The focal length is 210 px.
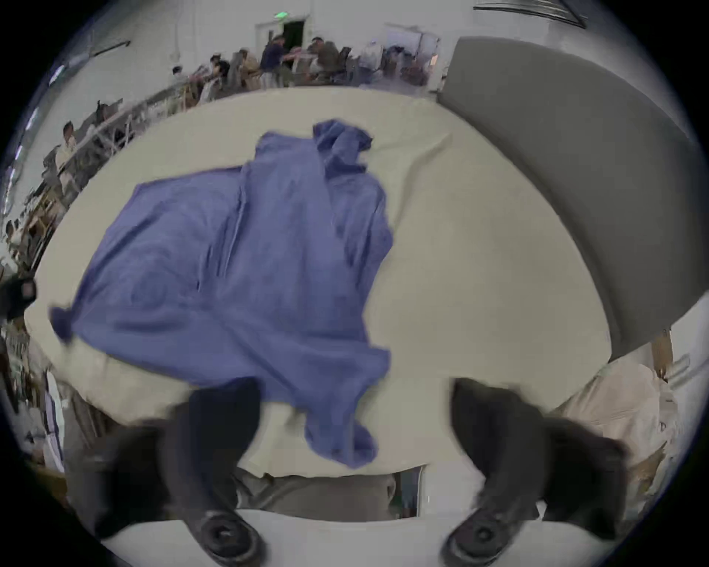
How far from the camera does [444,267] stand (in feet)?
0.77

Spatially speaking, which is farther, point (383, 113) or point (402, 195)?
point (383, 113)

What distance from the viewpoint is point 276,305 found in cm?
19.0

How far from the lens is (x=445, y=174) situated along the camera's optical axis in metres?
0.35

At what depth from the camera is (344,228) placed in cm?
23.9

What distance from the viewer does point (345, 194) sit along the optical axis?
0.898 ft

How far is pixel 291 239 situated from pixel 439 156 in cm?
39.9

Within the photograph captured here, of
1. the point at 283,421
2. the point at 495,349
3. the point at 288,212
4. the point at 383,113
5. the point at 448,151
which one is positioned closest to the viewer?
the point at 283,421

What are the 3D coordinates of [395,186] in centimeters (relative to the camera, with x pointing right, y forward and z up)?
(6.5, 30.5, 15.4)

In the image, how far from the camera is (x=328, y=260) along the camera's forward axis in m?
0.21

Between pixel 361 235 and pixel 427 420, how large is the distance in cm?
20.1

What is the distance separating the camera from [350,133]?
31.5 centimetres

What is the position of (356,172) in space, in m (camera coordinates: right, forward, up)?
(0.004, 0.314, 0.183)

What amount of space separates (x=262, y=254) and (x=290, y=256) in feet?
0.11

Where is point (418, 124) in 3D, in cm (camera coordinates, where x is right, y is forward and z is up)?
(20.5, 52.4, 50.6)

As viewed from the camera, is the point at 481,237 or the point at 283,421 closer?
the point at 283,421

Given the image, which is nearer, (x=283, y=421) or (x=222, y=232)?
(x=283, y=421)

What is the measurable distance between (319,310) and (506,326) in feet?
0.70

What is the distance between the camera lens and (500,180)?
39.3 cm

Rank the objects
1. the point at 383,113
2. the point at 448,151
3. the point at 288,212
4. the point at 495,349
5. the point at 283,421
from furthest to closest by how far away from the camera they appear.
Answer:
1. the point at 383,113
2. the point at 448,151
3. the point at 288,212
4. the point at 495,349
5. the point at 283,421

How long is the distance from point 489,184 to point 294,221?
418mm

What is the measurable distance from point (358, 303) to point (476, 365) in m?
0.14

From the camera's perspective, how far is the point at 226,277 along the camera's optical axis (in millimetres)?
203
